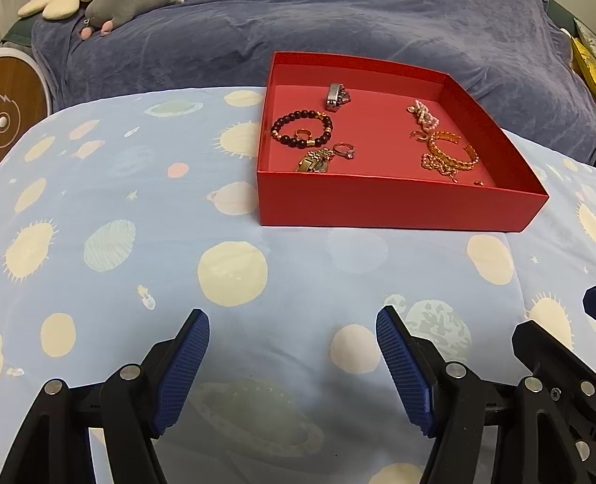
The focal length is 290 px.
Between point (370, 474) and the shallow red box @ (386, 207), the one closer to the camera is point (370, 474).
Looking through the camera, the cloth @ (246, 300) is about 6.7 inches away.
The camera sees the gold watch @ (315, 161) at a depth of 9.0 inches.
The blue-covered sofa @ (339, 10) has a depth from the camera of 27.2 inches.
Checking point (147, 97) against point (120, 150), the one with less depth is point (120, 150).
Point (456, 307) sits 6.9 inches from the camera.
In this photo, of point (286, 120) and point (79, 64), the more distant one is point (79, 64).
